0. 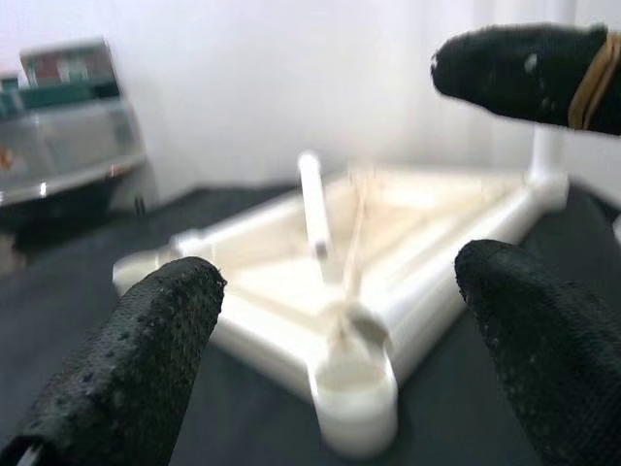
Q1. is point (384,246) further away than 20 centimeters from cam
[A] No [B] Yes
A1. B

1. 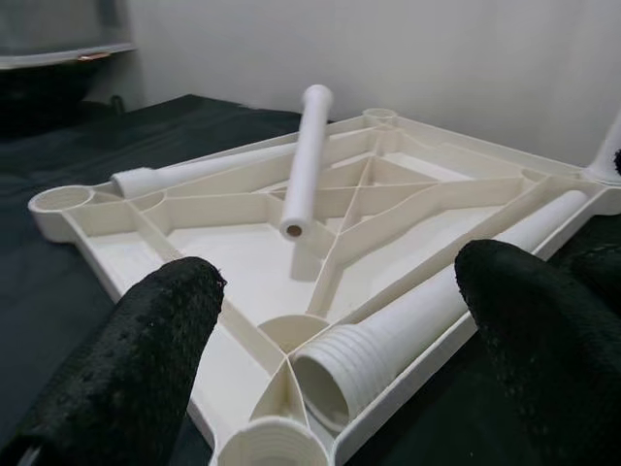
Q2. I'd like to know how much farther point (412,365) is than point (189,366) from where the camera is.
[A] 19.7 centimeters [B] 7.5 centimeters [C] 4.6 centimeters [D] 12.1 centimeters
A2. D

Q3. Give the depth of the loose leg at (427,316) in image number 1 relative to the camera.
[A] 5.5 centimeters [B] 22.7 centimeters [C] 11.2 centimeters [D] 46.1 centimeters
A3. B

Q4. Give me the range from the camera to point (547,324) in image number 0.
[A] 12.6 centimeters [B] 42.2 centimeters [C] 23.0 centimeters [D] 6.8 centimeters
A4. D

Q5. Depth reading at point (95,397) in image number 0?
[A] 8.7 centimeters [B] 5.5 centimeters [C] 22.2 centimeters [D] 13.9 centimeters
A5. B

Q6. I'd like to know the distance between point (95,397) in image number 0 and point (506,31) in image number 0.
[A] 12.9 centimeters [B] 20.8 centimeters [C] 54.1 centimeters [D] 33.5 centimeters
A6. A

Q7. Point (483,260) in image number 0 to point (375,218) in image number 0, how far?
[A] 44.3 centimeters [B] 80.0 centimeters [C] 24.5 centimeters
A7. A

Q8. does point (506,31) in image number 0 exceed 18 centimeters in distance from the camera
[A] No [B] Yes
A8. A

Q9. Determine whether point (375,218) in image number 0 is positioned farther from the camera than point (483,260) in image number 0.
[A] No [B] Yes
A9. B

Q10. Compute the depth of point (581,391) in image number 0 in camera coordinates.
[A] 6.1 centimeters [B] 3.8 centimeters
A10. A

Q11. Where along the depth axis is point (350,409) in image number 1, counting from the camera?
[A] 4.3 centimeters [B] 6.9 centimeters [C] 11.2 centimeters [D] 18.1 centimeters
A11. D

